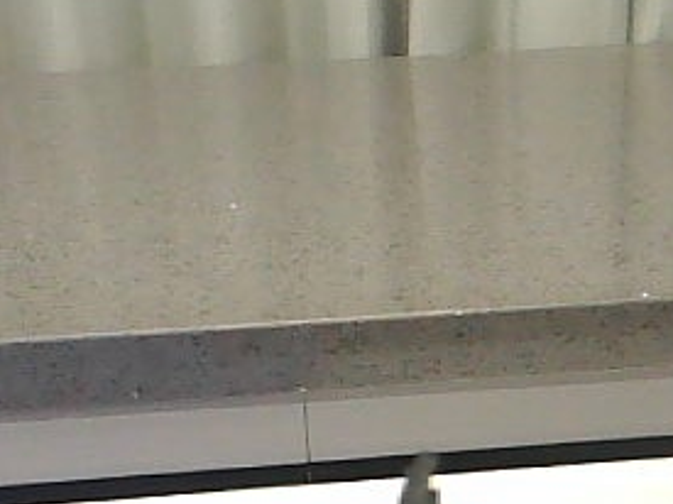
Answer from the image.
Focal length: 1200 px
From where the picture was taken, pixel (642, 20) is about 121.3 centimetres away.
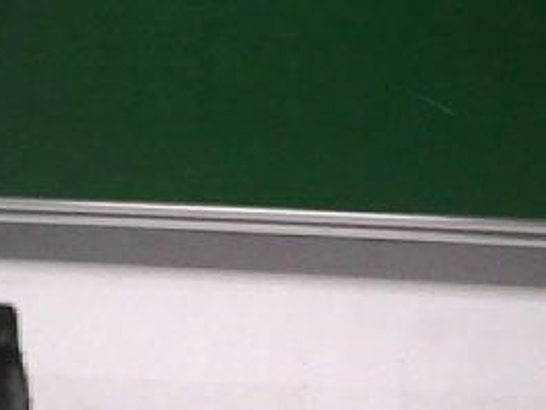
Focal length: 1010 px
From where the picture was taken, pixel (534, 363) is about 32.2 centimetres away.
